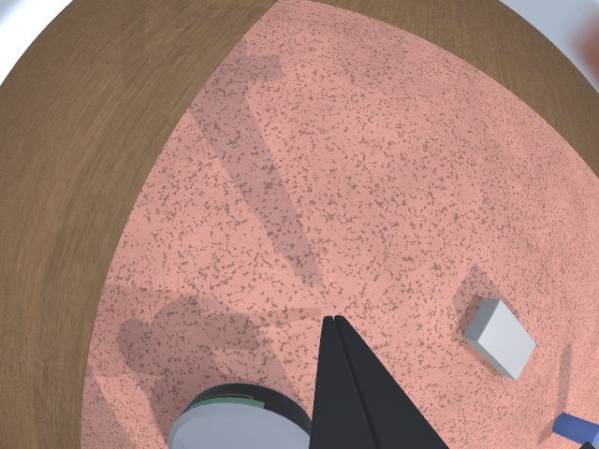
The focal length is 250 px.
Q1. Estimate the real-world distance between the block located at (500, 338) and the point at (406, 91).
A1. Somewhere around 7.9 in.

Q2. I'd like to know which is nearer the camera: the point at (406, 91) or the block located at (500, 338).
A2. The block located at (500, 338).

Q3. What depth does the camera see the point at (565, 124) at?
A3. Its depth is about 50.7 in.

Q4. Which is closer to where the photo was taken from, the point at (47, 104) or the point at (284, 291)?
A4. Looks like the point at (284, 291).

